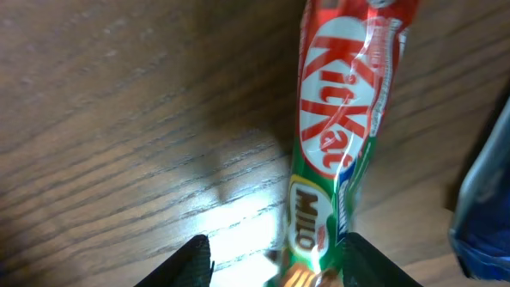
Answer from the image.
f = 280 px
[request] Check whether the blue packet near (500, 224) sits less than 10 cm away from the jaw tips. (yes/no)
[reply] yes
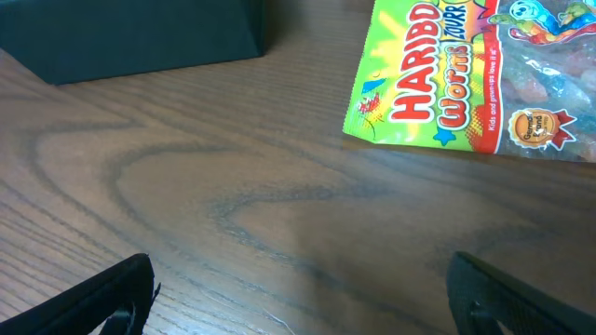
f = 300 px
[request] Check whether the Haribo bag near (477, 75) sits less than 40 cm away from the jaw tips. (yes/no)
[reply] yes
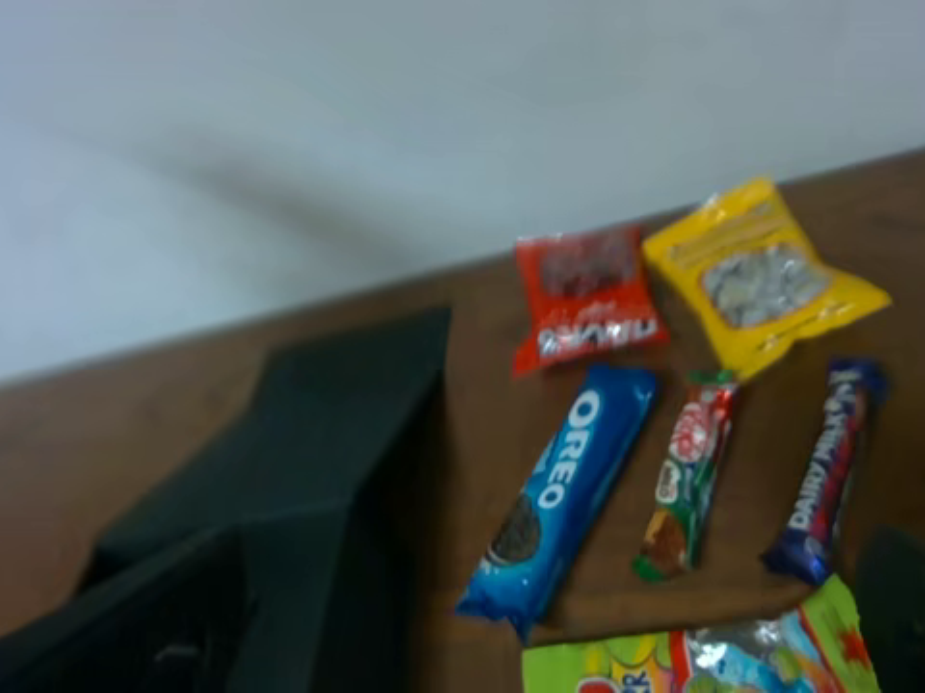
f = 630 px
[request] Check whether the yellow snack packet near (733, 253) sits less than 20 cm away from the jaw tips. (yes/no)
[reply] no
